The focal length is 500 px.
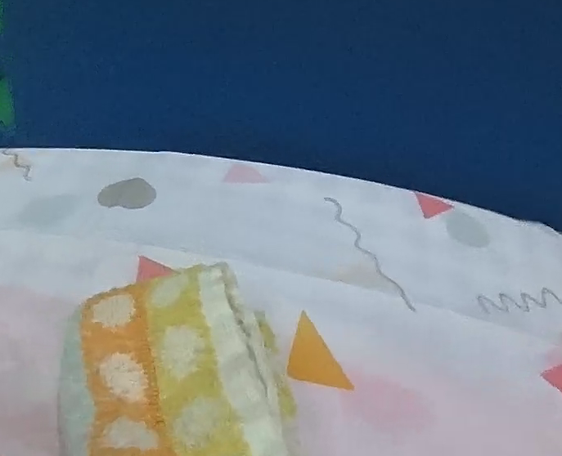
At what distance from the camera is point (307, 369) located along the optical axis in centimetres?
17.7

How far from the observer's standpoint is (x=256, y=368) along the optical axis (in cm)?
12.2

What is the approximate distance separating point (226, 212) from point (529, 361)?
16.4 centimetres

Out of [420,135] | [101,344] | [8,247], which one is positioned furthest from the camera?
[420,135]

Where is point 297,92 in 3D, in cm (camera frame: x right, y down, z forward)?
(1.2, -8.2, 29.7)

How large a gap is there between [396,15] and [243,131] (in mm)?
119

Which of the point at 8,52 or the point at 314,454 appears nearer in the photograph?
the point at 314,454

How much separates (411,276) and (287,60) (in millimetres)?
143

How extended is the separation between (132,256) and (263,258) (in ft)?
0.20

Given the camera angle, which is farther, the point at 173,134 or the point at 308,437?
the point at 173,134

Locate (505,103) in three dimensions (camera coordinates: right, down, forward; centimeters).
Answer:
(14.1, -8.5, 28.7)

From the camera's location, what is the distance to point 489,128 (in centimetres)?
29.6

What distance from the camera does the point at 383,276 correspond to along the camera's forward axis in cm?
23.3

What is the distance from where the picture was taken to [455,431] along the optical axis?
163 mm

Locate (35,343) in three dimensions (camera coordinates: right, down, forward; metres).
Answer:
(-0.091, 0.041, 0.167)

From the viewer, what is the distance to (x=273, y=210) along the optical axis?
0.27 metres

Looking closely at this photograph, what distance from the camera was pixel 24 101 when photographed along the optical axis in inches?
12.20

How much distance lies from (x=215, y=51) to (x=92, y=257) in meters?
0.15

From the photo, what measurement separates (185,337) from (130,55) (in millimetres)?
221

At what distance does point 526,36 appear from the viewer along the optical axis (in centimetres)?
26.6

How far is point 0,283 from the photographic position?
194 mm

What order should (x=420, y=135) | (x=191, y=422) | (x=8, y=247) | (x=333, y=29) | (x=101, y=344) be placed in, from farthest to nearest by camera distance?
(x=420, y=135) > (x=333, y=29) > (x=8, y=247) > (x=101, y=344) > (x=191, y=422)
